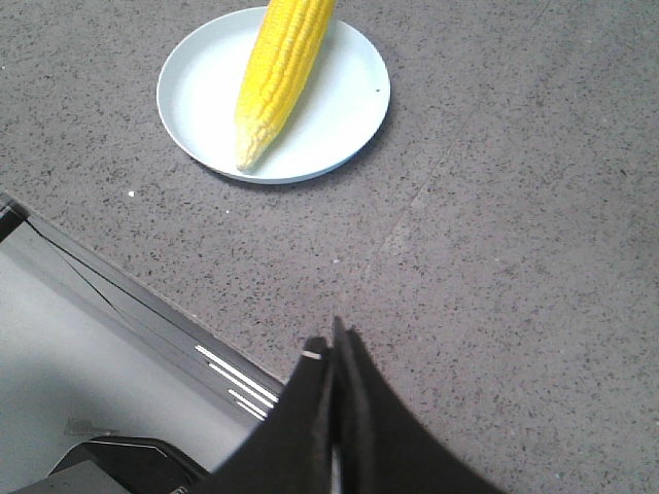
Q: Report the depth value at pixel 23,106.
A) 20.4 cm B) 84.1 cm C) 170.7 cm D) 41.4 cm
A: D) 41.4 cm
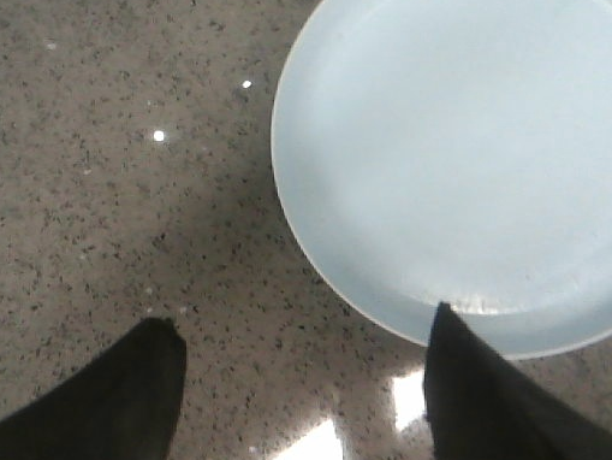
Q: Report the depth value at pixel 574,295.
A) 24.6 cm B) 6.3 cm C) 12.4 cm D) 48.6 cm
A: A) 24.6 cm
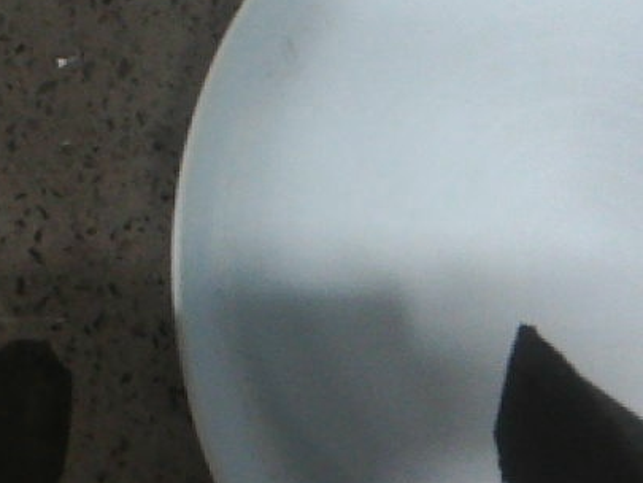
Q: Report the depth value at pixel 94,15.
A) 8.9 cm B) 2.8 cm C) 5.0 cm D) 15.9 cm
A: D) 15.9 cm
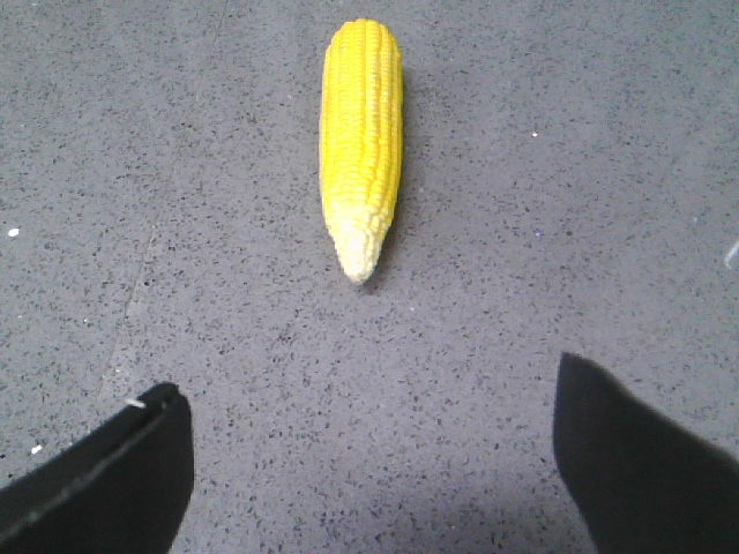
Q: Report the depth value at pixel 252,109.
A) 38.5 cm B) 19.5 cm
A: A) 38.5 cm
